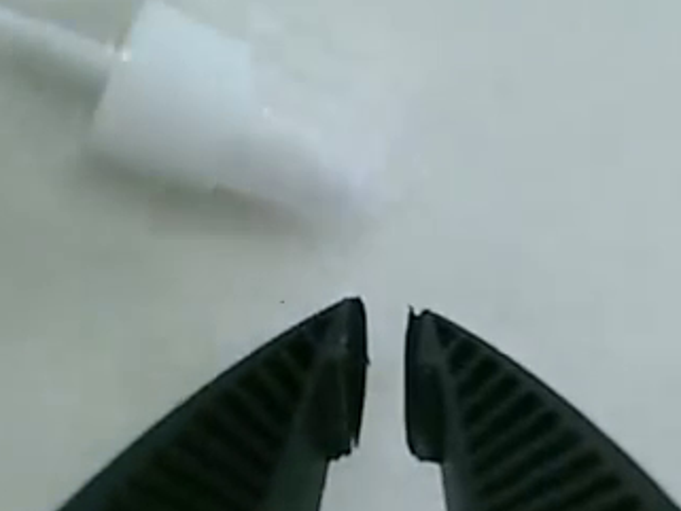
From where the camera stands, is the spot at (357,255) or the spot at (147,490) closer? spot at (147,490)
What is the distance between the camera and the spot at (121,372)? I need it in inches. 7.0
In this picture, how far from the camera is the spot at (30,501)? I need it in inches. 7.4
